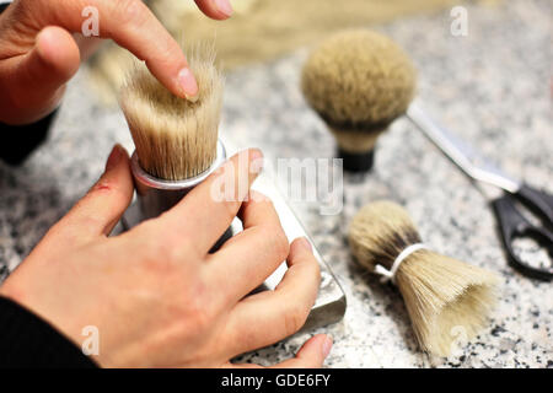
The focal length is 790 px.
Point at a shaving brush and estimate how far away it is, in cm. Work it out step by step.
Pixel: (423, 276)
Edge pixels: (358, 213), (477, 330)
Apparent size = √((477 − 358)² + (330 − 213)²) = 167 px
Real size ≈ 6.7 cm
Depth = focal length × real size ÷ apparent size = 790 × 6.7 ÷ 167 = 31.7 cm
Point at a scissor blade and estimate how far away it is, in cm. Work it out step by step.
Pixel: (461, 151)
Edge pixels: (407, 109), (514, 193)
Apparent size = √((514 − 407)² + (193 − 109)²) = 136 px
Real size ≈ 6.4 cm
Depth = focal length × real size ÷ apparent size = 790 × 6.4 ÷ 136 = 37.2 cm
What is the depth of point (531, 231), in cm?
34.8
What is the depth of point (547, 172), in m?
0.387
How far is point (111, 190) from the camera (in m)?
0.300
